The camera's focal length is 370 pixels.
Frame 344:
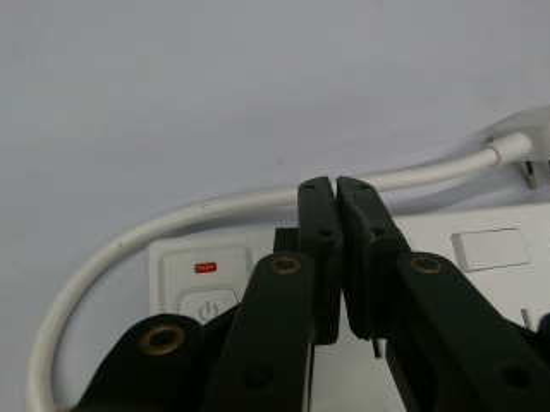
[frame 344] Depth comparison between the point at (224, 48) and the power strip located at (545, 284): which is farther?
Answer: the point at (224, 48)
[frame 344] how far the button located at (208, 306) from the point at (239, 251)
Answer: approximately 0.020 m
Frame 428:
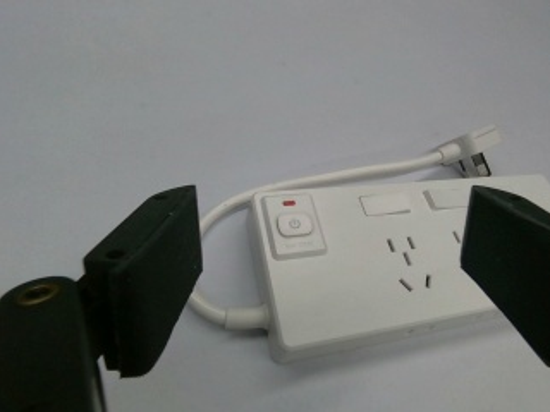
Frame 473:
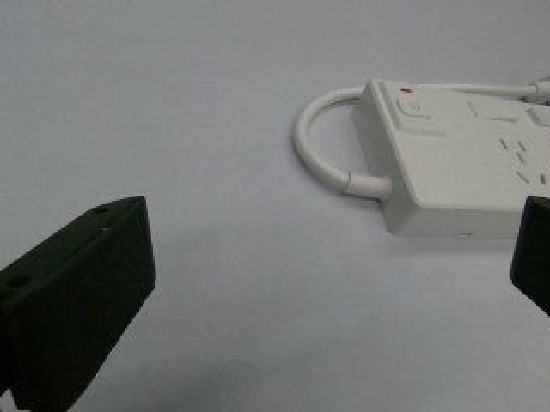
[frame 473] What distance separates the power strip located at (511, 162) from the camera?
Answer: approximately 0.183 m
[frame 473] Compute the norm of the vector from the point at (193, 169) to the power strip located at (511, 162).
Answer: approximately 0.160 m
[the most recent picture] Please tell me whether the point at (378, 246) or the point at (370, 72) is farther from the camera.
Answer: the point at (370, 72)
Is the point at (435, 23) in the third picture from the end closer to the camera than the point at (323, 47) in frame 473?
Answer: yes
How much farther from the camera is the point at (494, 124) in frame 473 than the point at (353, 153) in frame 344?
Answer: 0.033 m
